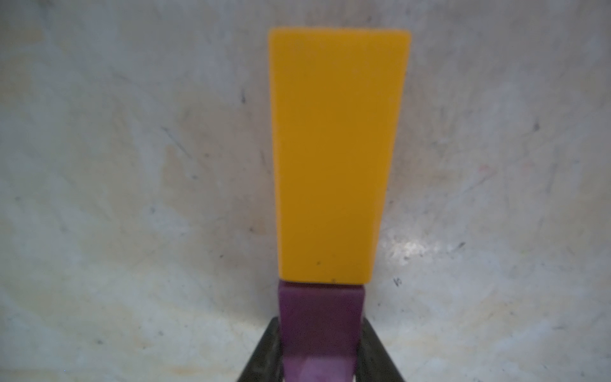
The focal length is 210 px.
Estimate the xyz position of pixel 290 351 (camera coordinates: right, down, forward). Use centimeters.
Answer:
(-0.8, 5.1, 7.8)

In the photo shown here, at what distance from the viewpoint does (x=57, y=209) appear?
7.3 centimetres

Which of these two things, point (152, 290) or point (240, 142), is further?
point (152, 290)

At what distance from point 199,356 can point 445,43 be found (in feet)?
0.483

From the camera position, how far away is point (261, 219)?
71 millimetres

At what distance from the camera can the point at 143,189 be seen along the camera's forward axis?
2.71 inches

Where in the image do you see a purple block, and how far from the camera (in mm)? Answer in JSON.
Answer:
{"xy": [320, 324], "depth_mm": 72}

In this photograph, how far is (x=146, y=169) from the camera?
0.066 m

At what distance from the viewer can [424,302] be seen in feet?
0.274

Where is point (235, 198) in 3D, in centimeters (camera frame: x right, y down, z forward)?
(-2.4, 0.0, 6.8)

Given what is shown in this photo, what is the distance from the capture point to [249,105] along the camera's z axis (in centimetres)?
5.8

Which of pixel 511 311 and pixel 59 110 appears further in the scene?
pixel 511 311

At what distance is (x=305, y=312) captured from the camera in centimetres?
7.0

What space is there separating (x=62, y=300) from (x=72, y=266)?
22 millimetres

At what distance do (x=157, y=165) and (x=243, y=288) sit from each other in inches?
2.01

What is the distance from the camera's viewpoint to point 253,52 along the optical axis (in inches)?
2.12

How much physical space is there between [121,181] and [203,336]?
0.071 m
